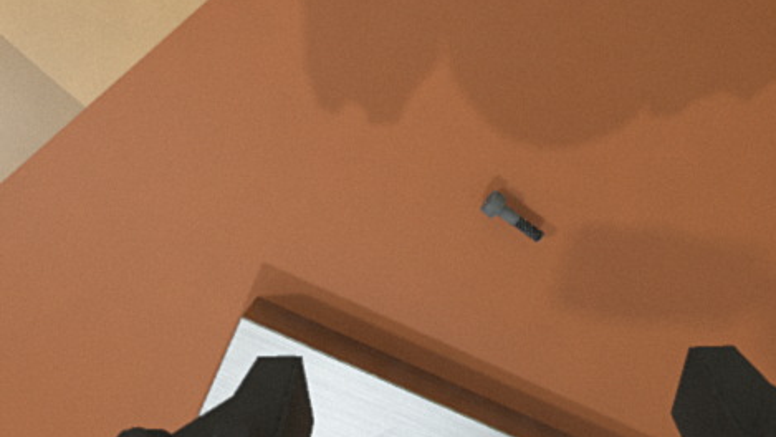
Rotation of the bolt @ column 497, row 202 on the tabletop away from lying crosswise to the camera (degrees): 35 degrees
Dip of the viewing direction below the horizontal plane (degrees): 75 degrees
